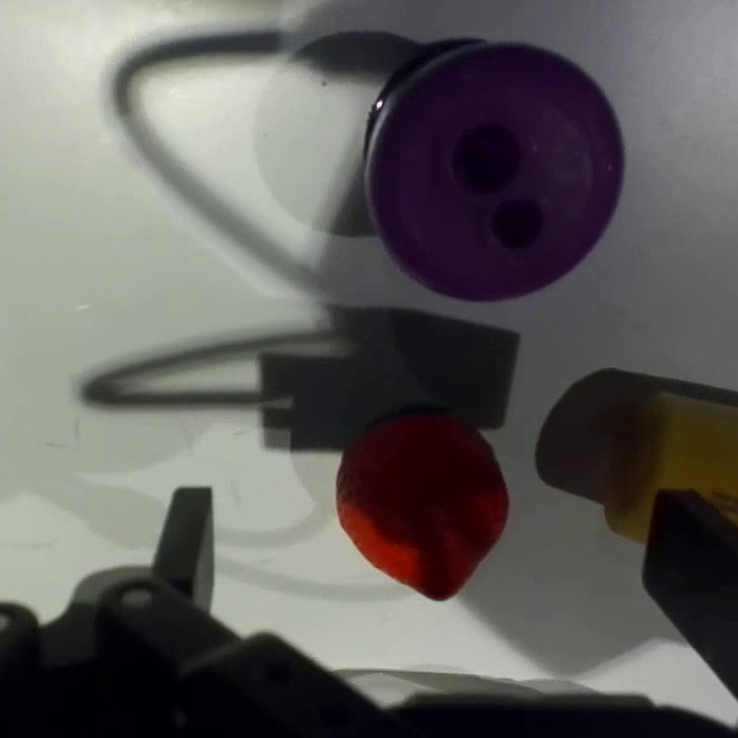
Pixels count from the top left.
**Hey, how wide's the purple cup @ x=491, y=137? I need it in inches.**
1.8 in.

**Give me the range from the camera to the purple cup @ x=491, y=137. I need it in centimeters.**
14.1 cm.

